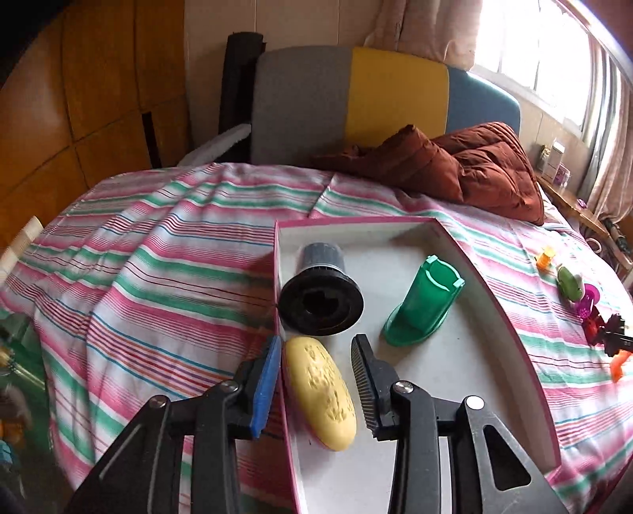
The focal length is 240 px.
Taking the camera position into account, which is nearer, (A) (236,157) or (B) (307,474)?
(B) (307,474)

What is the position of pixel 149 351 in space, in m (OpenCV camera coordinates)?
(-0.144, 0.066, 0.170)

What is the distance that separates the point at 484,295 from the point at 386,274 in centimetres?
10.2

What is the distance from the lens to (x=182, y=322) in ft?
0.635

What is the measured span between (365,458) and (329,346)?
88 millimetres

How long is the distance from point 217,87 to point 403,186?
1198mm

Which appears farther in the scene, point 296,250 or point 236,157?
point 236,157

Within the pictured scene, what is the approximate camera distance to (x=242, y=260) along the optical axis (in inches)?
9.80

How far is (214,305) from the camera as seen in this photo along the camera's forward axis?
209 millimetres

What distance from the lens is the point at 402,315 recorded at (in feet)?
0.622

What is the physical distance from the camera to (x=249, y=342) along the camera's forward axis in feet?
0.598

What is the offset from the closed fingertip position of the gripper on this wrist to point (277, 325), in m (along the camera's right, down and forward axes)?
(-0.024, -0.002, 0.030)

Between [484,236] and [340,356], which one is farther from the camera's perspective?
[484,236]

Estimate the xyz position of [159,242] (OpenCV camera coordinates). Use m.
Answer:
(-0.199, -0.043, 0.264)

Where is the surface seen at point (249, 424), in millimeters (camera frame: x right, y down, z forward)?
(-21, 48, 66)

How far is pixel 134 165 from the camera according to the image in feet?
2.481

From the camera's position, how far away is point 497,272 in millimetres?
252

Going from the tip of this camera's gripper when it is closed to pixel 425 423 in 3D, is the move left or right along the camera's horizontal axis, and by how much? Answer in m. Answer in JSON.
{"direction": "right", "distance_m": 0.034}

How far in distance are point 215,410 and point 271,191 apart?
1.090 ft

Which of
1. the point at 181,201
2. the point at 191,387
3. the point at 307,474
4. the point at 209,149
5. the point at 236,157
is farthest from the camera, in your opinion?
the point at 236,157

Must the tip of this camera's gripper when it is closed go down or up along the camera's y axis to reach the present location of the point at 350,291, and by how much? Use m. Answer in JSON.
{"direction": "up", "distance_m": 0.025}

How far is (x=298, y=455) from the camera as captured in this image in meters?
0.121

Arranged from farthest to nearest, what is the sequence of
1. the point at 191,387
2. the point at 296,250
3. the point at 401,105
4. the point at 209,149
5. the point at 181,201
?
1. the point at 401,105
2. the point at 209,149
3. the point at 181,201
4. the point at 296,250
5. the point at 191,387

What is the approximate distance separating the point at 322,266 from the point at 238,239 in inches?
5.77

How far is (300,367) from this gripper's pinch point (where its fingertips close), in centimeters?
1.9

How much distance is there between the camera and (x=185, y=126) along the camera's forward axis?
100.5cm

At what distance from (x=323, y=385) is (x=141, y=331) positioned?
0.178 meters
